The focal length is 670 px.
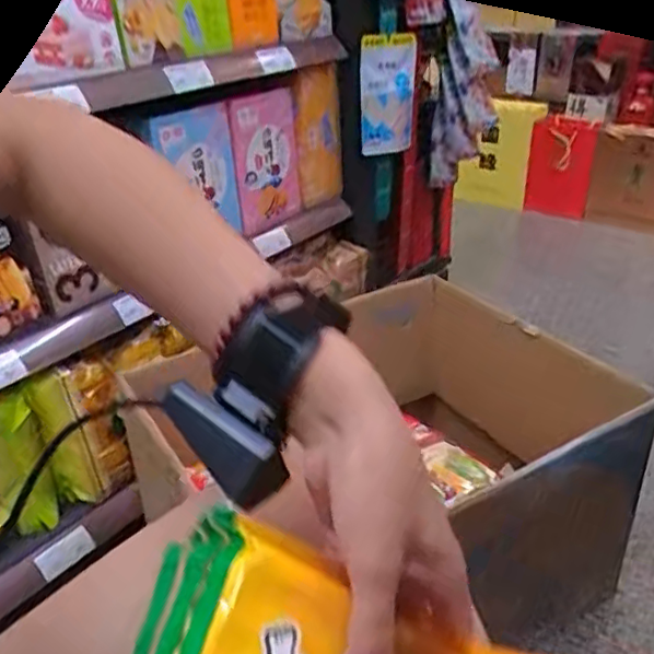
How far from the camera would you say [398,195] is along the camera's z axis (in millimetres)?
1500

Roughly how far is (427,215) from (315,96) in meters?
0.526

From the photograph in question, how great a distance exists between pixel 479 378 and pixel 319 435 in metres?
1.053

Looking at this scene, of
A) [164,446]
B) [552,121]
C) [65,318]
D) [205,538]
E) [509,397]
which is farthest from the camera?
[552,121]

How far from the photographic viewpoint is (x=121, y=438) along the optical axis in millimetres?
972

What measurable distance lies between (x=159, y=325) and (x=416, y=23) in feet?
2.240

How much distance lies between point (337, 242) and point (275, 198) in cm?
20.4

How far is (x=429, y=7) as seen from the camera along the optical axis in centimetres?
122.1

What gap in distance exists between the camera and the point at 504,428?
4.380ft

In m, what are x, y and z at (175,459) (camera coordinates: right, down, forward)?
(-0.169, 0.148, 0.749)

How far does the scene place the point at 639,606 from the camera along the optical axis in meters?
0.949

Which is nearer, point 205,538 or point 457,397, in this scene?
point 205,538

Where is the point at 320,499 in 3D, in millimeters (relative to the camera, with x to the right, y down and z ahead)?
(-3, 78, 305)

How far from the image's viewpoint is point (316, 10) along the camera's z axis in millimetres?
1138

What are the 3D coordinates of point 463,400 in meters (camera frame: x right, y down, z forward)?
(0.280, 0.152, 1.384)

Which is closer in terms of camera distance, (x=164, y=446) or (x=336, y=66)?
(x=164, y=446)

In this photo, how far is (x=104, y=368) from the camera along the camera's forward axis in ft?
3.139

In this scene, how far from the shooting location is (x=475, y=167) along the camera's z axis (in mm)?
1859

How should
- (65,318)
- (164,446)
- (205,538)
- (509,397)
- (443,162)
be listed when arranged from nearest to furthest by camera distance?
(205,538), (164,446), (65,318), (509,397), (443,162)

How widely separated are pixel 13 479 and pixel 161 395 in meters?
0.643

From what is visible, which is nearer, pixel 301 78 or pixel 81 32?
pixel 81 32

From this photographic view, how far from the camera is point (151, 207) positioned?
333mm

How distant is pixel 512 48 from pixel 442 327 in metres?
1.054
